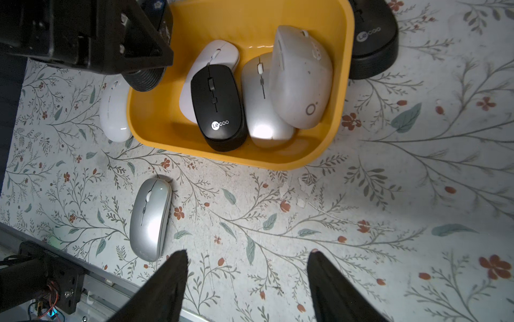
**I'm curious, is the black mouse at (x=215, y=94) narrower than 0.91 in? (yes/no)**
no

**To be horizontally centred in the wrist-camera photo, does the grey mouse at (x=148, y=220) need to move right or left?**
right

**Is the grey mouse at (x=148, y=220) narrower than a width of 1 in? (yes/no)**
no

**Take the grey mouse at (x=148, y=220) as the reference point: in the frame, is the black mouse at (x=215, y=94) up or down from it?**
up

